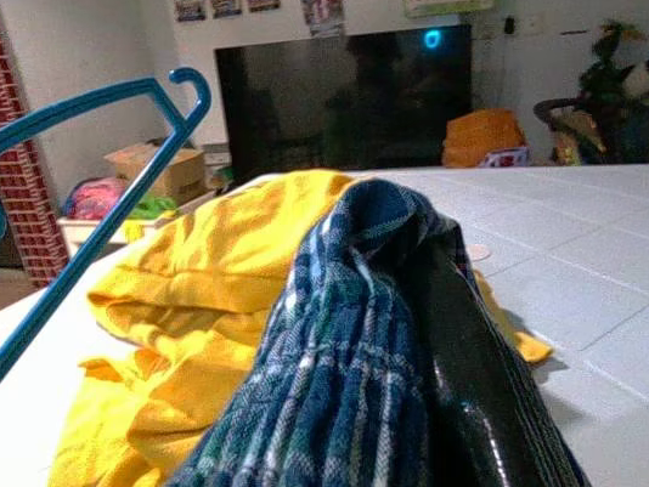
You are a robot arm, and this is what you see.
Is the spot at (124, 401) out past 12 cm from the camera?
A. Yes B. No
A. Yes
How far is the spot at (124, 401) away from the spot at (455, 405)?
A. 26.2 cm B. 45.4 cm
A. 26.2 cm
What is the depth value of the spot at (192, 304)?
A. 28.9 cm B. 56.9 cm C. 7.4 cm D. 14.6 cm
A. 28.9 cm
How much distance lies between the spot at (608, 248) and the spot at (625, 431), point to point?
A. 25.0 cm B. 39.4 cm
A. 25.0 cm
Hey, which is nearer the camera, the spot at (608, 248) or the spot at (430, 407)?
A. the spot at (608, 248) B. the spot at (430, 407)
B. the spot at (430, 407)
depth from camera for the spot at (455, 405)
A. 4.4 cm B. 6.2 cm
B. 6.2 cm
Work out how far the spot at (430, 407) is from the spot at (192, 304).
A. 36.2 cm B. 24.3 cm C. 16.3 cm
B. 24.3 cm
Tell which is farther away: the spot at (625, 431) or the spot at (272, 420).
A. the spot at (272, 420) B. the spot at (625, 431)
B. the spot at (625, 431)
